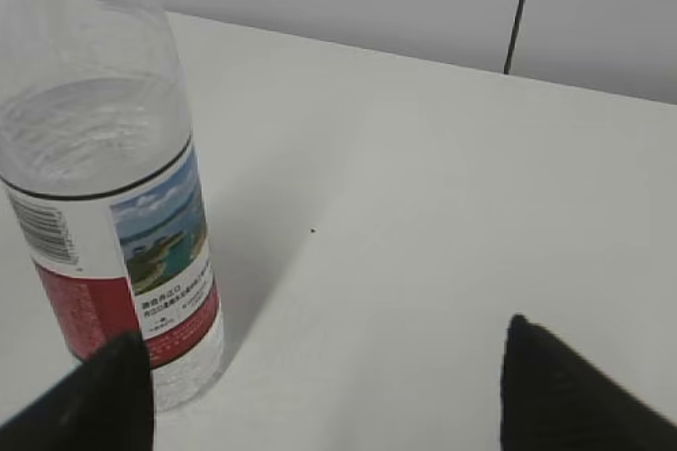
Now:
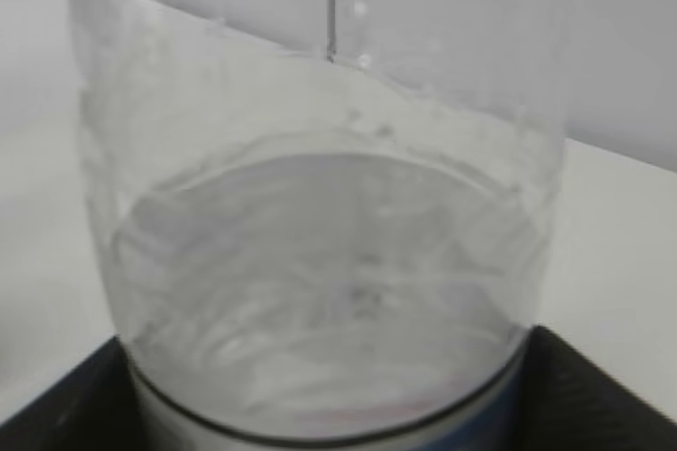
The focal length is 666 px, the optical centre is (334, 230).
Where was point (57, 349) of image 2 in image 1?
out of view
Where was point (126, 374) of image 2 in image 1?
on the gripper
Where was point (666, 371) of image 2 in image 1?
[336, 165]
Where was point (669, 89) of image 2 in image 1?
out of view
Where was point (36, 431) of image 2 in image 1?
on the gripper
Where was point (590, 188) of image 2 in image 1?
[285, 63]
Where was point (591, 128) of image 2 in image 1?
[282, 19]
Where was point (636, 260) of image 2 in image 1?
[317, 106]
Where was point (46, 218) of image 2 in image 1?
out of view
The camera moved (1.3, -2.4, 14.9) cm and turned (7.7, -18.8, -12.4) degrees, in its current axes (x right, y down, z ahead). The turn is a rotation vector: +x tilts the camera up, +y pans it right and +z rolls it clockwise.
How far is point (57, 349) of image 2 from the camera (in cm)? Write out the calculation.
Same point in image 1: out of view, so can't triangulate
Estimated depth ≈ 28.6 cm
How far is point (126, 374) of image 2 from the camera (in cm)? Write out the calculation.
Same point in image 1: it moves with the camera, so can't triangulate
Estimated depth ≈ 10.5 cm
